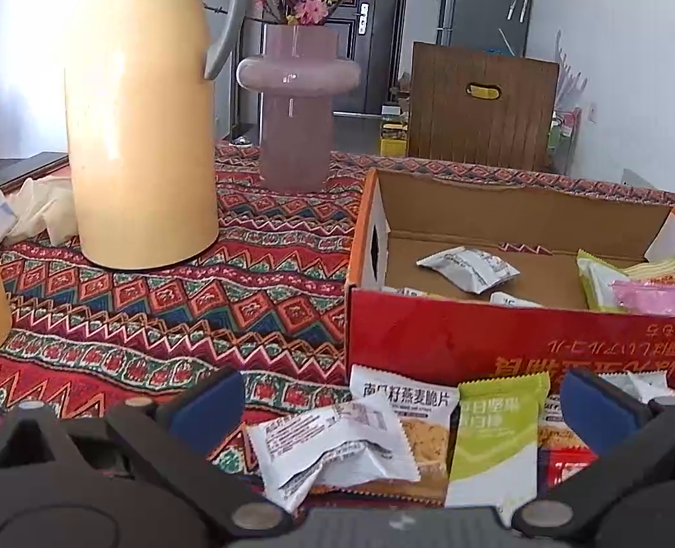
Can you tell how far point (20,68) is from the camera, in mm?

Estimated at 2605 millimetres.

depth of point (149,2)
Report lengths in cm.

Its depth is about 32.1 centimetres.

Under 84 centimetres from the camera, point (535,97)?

no

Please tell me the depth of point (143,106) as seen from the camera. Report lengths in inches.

Depth: 13.8 inches.

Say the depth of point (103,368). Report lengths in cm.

It's 29.0 centimetres away.

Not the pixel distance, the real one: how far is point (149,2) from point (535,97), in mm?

About 1108 millimetres.

